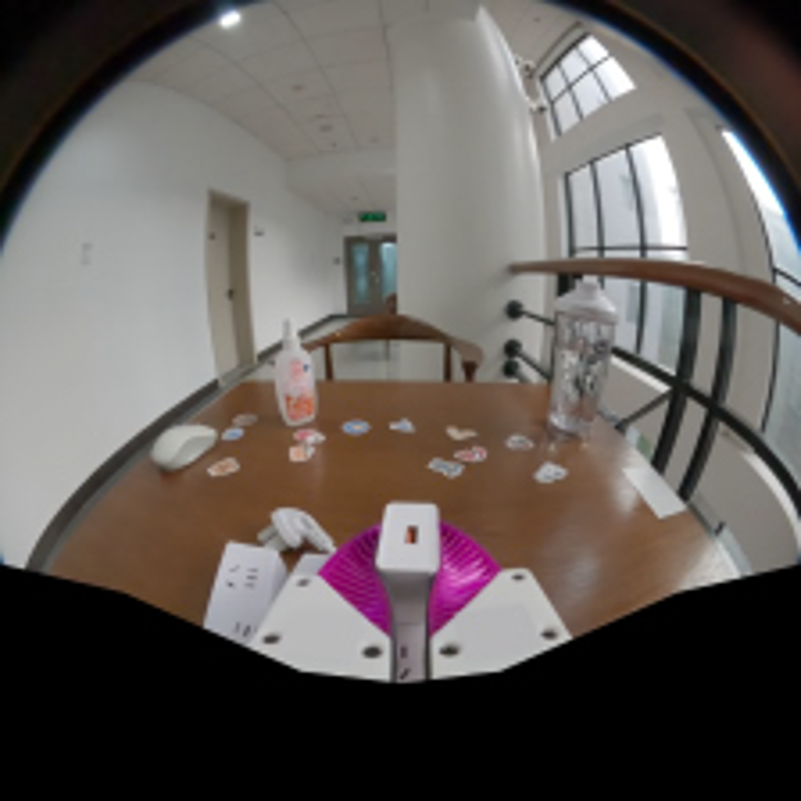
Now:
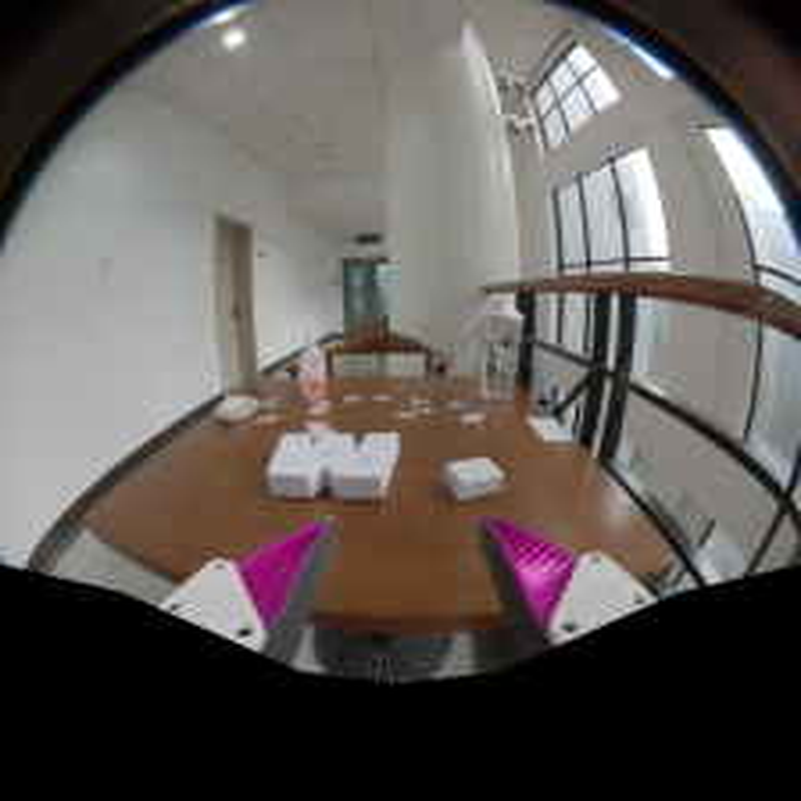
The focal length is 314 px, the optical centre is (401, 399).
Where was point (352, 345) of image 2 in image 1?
[356, 330]
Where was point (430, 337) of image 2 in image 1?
[449, 322]
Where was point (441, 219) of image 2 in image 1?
[460, 188]
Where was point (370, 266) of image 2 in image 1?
[373, 244]
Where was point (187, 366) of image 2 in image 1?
[177, 353]
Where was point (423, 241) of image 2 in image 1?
[439, 211]
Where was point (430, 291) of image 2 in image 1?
[447, 268]
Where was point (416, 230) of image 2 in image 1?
[431, 199]
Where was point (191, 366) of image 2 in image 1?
[181, 353]
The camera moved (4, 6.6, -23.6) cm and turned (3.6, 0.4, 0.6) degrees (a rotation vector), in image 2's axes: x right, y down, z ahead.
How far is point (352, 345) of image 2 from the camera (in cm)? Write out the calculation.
Match in image 1: (356, 330)
Lens distortion: small
Without the rotation = (356, 330) rotated by (-3.6, -0.4, -0.6) degrees = (354, 351)
Shift in y = 351 - 345 = 6 px, too small to triangulate
Depth ≈ 136.5 cm
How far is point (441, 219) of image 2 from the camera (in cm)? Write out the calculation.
Match in image 1: (460, 188)
Lens distortion: too large to triangulate
Depth ≈ 148.3 cm
